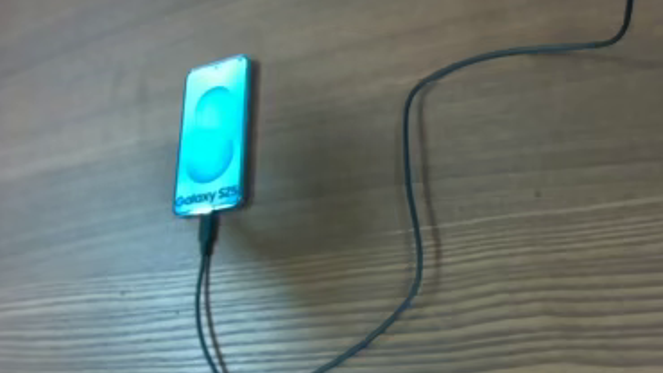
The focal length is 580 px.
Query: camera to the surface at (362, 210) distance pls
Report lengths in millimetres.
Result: 446 mm.
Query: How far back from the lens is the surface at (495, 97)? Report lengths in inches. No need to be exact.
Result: 17 in.
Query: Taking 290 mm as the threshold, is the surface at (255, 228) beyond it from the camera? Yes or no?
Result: Yes.
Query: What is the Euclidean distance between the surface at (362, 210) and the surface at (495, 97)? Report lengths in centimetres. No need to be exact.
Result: 13 cm.
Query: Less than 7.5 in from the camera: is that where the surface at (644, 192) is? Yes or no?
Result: No.
